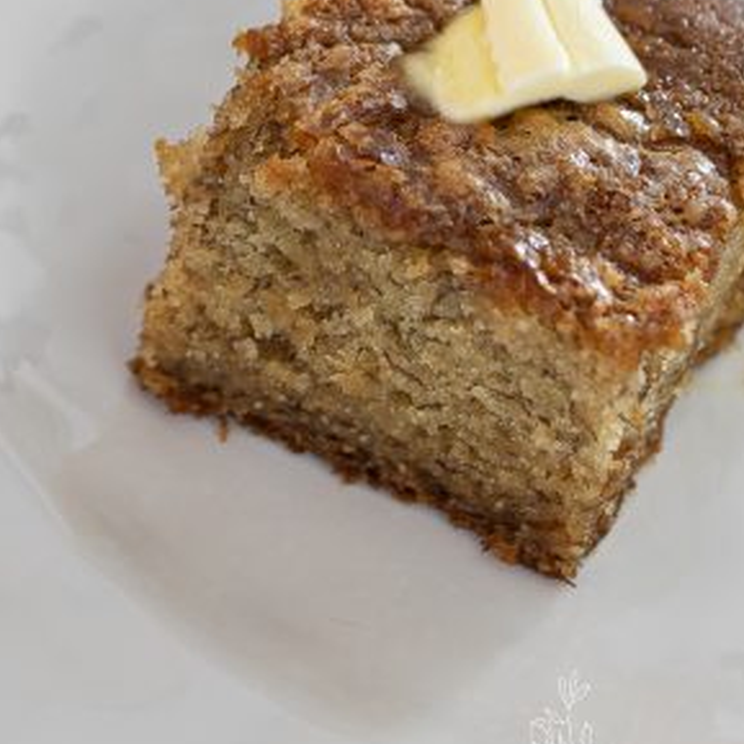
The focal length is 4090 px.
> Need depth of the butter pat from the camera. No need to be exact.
477 millimetres
